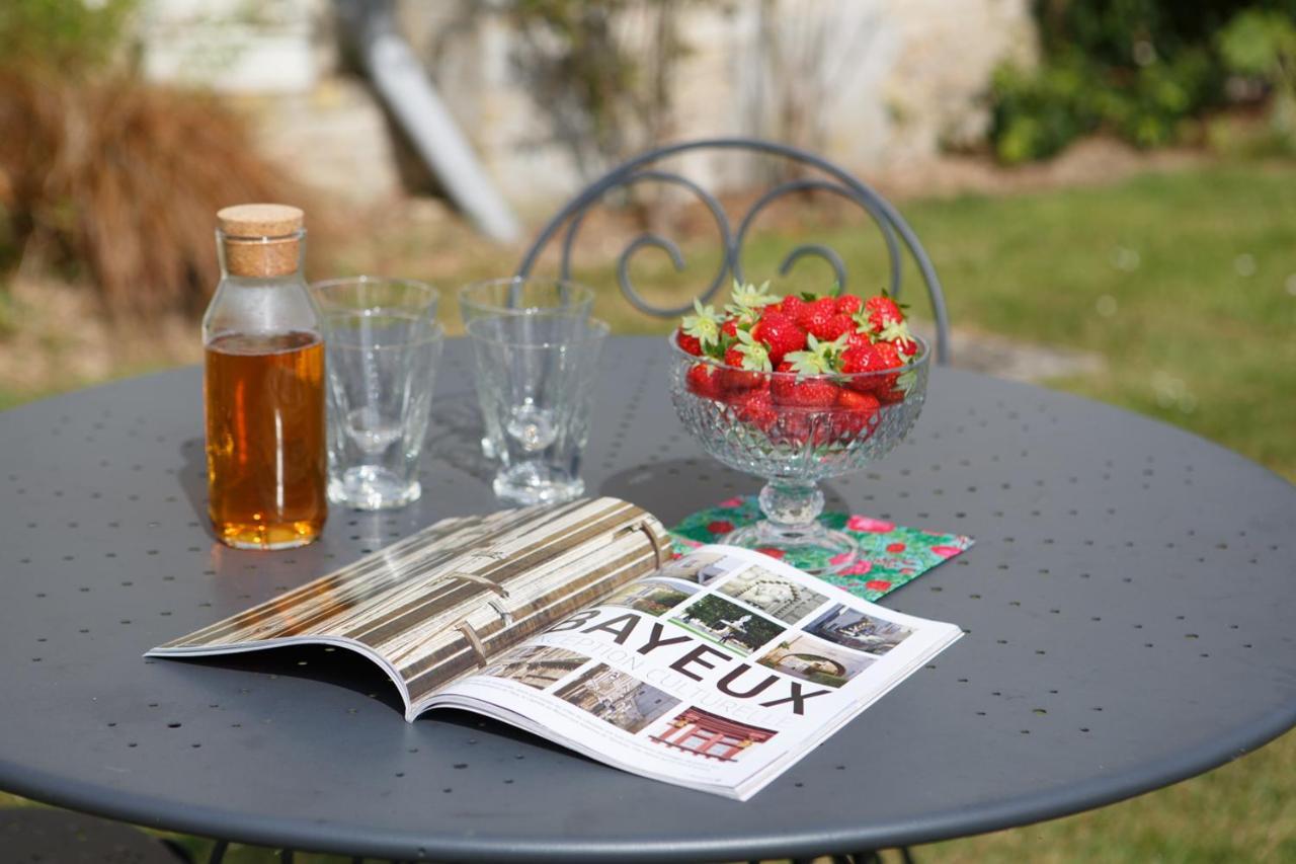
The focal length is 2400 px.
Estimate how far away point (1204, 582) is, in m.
1.418
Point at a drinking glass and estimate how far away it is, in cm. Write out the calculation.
Pixel: (379, 386)
Opposite edges: (374, 507), (379, 280)
Span in the image = √((379 − 374)² + (507 − 280)²) = 227 px
Real span ≈ 14.7 cm
Depth = focal length × real span / span in the image = 2400 × 14.7 / 227 = 155.4 cm
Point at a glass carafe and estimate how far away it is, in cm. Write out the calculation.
Pixel: (264, 386)
Opposite edges: (259, 204), (267, 546)
Span in the image = √((267 − 259)² + (546 − 204)²) = 342 px
Real span ≈ 20.5 cm
Depth = focal length × real span / span in the image = 2400 × 20.5 / 342 = 143.9 cm
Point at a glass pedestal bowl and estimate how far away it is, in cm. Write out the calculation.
Pixel: (797, 440)
Opposite edges: (675, 409), (883, 456)
Span in the image = √((883 − 675)² + (456 − 409)²) = 213 px
Real span ≈ 12.4 cm
Depth = focal length × real span / span in the image = 2400 × 12.4 / 213 = 139.7 cm
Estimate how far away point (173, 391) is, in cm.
176.9
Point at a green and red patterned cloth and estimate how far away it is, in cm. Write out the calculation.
Pixel: (873, 537)
Opposite edges: (678, 525), (971, 545)
Span in the image = √((971 − 678)² + (545 − 525)²) = 294 px
Real span ≈ 18.0 cm
Depth = focal length × real span / span in the image = 2400 × 18.0 / 294 = 146.9 cm
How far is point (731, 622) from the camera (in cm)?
132.4
